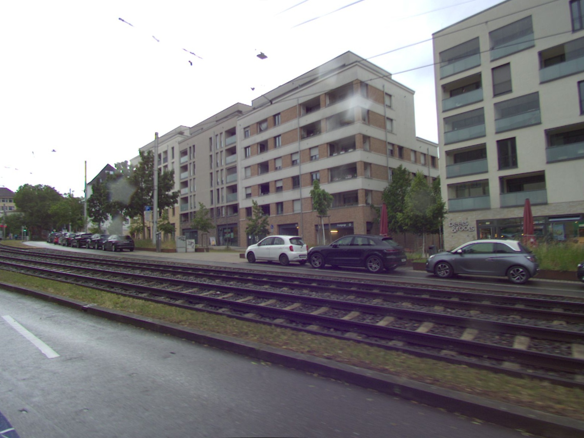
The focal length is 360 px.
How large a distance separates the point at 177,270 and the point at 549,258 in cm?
1481

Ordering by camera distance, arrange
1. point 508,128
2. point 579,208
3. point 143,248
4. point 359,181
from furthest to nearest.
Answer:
point 359,181, point 143,248, point 508,128, point 579,208

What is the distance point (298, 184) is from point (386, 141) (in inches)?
441

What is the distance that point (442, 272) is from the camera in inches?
558

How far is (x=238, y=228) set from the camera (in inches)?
2096

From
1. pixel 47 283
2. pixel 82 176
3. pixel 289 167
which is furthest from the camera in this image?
pixel 82 176

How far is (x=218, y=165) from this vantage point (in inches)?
2255

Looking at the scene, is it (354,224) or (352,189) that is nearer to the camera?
(354,224)

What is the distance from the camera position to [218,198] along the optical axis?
189ft

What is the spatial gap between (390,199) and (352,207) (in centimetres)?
408

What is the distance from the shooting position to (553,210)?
27.1 meters

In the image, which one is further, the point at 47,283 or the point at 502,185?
the point at 502,185

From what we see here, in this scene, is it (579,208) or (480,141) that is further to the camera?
(480,141)

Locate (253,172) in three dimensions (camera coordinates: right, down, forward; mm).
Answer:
(-5535, -6431, 51128)

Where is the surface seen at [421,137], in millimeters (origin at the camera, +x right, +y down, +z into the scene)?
(16620, -10260, 48458)

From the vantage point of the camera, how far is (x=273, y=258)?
19.0 m

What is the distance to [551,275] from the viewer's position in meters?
14.3

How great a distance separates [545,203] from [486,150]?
5.63 meters

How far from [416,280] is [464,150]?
2458 cm

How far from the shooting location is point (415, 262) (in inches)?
669

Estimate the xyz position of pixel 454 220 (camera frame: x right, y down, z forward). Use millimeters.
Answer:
(13663, 126, 31807)

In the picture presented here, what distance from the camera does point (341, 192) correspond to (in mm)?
42694

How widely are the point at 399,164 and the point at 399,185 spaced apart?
802 cm
